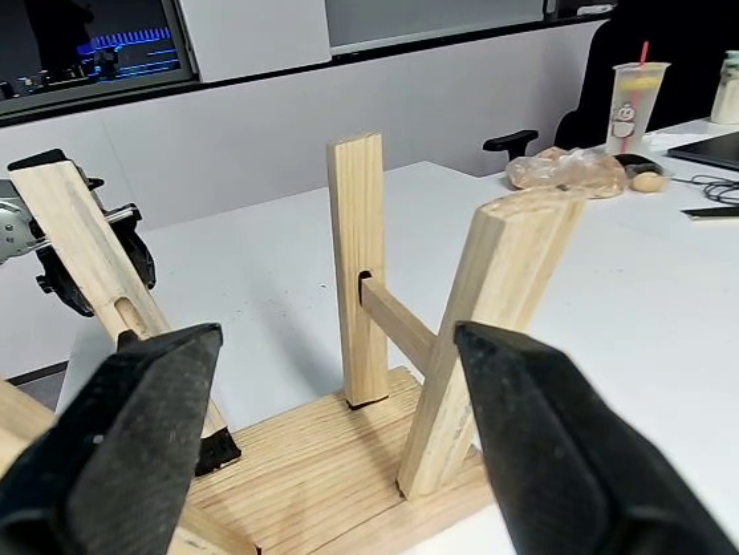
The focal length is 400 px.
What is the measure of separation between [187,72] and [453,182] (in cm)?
96.5

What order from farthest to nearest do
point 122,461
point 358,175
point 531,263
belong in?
point 358,175
point 531,263
point 122,461

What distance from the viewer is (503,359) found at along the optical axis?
7.6 cm

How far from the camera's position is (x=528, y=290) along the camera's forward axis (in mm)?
141

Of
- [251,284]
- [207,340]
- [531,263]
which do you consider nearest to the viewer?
[207,340]

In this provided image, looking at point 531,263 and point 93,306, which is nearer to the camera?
point 531,263

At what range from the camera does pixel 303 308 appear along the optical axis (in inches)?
19.66

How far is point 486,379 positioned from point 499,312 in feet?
0.205

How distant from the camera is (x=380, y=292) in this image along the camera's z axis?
0.244 metres

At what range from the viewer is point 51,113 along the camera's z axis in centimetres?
112.3

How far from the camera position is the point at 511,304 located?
0.462 feet

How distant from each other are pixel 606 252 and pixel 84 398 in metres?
0.578

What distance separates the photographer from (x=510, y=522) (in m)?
0.072

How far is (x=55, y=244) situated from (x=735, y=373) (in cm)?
50.7

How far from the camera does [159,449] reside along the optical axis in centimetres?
6.7

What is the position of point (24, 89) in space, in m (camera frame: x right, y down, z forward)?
(-0.991, -0.540, 1.154)

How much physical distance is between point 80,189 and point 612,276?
513mm

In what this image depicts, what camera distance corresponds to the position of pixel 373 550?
225mm

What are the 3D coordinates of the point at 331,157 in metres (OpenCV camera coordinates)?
(-0.022, -0.067, 0.230)

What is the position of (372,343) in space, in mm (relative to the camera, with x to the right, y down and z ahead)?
(2, 48, 292)

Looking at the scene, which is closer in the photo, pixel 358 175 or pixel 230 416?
pixel 358 175

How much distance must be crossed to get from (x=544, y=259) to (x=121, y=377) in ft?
0.409

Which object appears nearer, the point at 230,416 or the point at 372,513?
the point at 372,513
